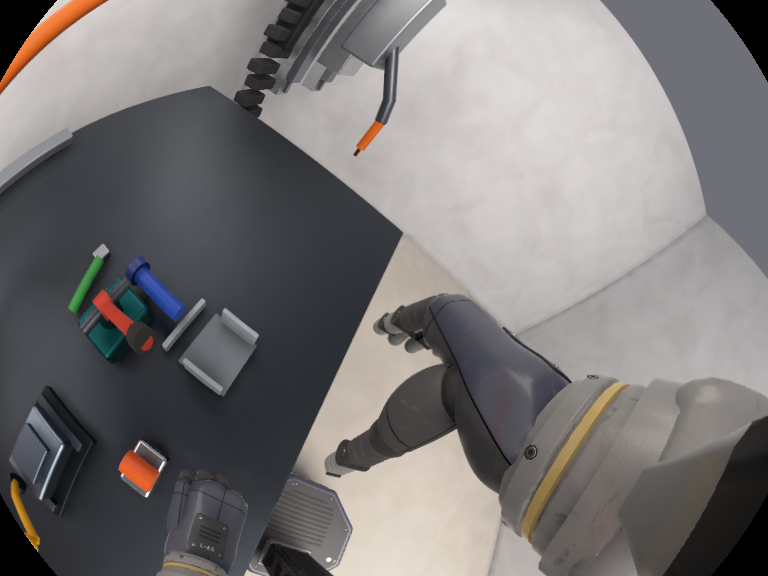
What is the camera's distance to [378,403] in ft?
4.829

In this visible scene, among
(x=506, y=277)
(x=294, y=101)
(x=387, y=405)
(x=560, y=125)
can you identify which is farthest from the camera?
(x=506, y=277)

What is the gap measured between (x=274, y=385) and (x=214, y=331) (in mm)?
162

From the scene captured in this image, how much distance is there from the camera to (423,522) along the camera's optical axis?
1168 millimetres

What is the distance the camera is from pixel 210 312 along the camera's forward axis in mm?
457

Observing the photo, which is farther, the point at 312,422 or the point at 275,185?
the point at 275,185

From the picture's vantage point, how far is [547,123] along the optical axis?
1.463 m

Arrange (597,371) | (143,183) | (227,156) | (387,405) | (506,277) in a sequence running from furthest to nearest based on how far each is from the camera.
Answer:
(506,277)
(597,371)
(227,156)
(143,183)
(387,405)

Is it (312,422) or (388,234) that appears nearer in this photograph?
(312,422)

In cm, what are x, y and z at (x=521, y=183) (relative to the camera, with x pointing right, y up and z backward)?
(114.5, 87.0, -186.2)

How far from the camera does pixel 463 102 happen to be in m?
1.590

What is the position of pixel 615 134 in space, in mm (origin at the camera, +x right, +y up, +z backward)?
(1854, 1230, -1253)

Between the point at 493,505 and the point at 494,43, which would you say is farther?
the point at 493,505

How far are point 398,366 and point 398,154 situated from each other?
1693 mm

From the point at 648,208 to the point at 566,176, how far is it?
0.979m

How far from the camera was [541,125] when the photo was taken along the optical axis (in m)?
1.493

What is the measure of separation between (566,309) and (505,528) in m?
2.342

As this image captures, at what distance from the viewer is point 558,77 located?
3.886ft

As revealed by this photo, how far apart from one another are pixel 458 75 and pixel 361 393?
7.561 feet

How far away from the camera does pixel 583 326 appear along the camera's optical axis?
2146mm

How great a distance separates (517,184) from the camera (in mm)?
1880

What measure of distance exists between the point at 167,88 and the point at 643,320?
14.354 ft

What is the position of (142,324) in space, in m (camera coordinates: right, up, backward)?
(-0.285, -0.043, -0.215)
